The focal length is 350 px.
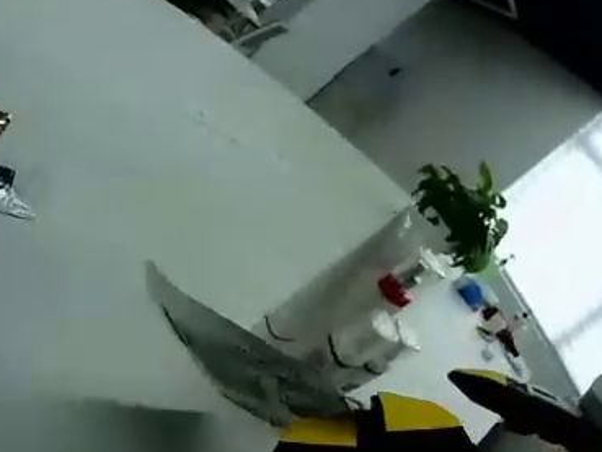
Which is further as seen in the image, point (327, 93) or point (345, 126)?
point (327, 93)

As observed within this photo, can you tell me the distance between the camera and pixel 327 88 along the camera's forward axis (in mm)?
3801

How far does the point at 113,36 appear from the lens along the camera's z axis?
0.46m

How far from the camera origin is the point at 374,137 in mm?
3231

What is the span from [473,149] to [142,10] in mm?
2653

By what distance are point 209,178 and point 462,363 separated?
26.56 inches

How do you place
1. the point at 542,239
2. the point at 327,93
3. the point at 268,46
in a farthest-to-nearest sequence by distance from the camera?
1. the point at 327,93
2. the point at 268,46
3. the point at 542,239

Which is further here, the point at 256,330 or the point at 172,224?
the point at 172,224

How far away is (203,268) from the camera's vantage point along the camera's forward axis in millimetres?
321

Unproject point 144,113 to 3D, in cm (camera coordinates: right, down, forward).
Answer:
(-21.0, -14.7, 40.6)

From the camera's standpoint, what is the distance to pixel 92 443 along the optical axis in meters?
0.14

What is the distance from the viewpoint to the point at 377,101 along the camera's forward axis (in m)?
3.33

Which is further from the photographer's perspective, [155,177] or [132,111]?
[132,111]

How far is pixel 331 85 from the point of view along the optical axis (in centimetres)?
377.9

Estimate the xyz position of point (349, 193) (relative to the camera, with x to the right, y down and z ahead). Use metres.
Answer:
(0.127, -0.086, 0.895)

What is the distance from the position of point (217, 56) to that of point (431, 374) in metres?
0.89

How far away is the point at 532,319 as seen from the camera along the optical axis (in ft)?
6.31

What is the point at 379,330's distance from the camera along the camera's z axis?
228 millimetres

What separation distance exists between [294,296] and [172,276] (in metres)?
0.11

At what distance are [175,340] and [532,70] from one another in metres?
3.38

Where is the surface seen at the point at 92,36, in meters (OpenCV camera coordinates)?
(-0.336, -0.290, 0.404)

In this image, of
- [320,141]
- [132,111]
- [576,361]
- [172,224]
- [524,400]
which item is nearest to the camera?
[524,400]

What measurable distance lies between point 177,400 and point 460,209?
97.7 cm
